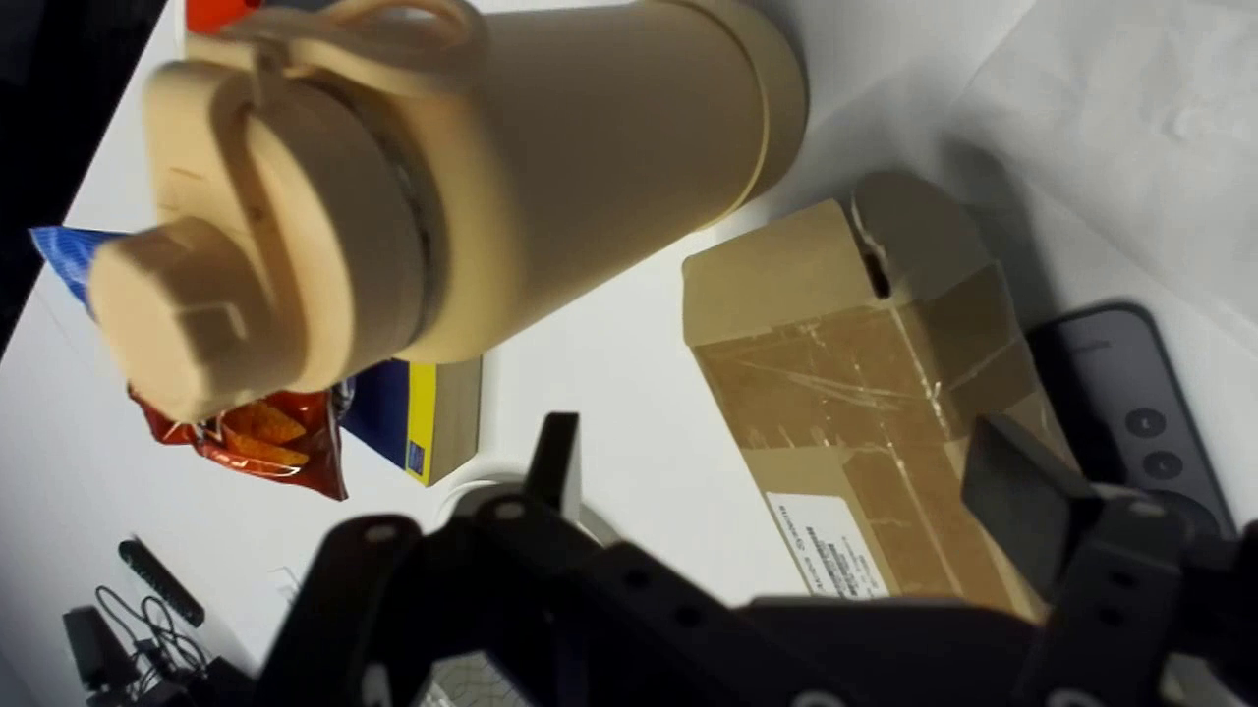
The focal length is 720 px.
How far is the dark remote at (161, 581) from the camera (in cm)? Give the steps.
True size ≈ 17.6 cm
Edge pixels: (122, 541), (202, 622)
Apparent size = √((202 - 122)² + (622 - 541)²) = 114 px
Distance from the camera = focal length · true size / apparent size = 720 · 17.6 / 114 = 111.2 cm
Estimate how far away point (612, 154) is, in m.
0.205
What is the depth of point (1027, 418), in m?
0.254
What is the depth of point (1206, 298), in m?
0.267
